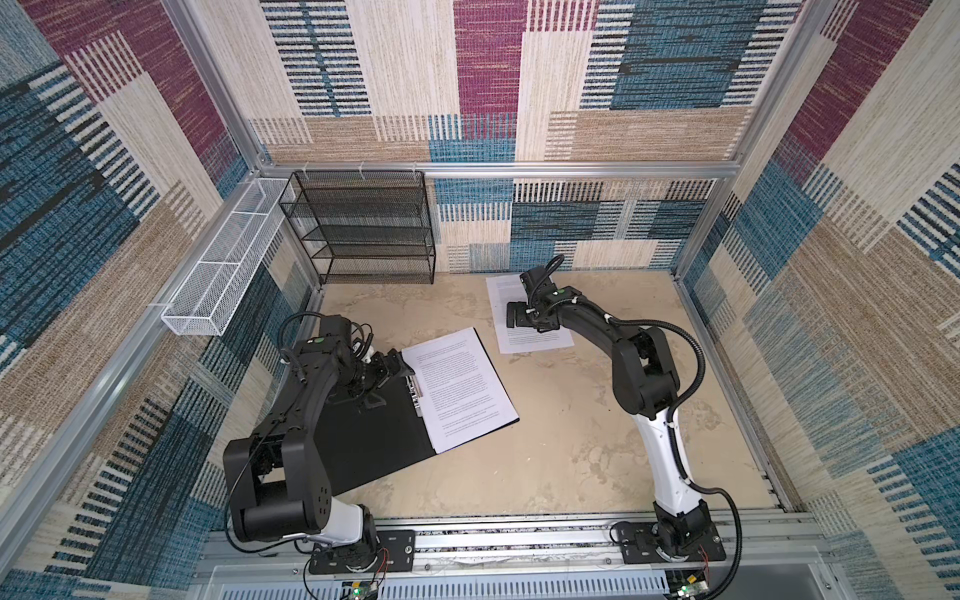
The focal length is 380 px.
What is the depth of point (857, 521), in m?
0.690
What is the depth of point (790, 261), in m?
0.818
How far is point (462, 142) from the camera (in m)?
0.929
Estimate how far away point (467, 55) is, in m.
0.774
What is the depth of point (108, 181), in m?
0.579
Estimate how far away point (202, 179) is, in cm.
78.0
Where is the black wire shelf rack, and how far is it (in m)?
(356, 227), 1.123 m
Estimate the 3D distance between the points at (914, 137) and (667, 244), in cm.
63.2
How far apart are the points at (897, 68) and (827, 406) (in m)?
0.586
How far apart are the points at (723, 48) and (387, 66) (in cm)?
69.5
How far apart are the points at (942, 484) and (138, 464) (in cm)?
124.4
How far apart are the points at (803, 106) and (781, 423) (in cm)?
67.9
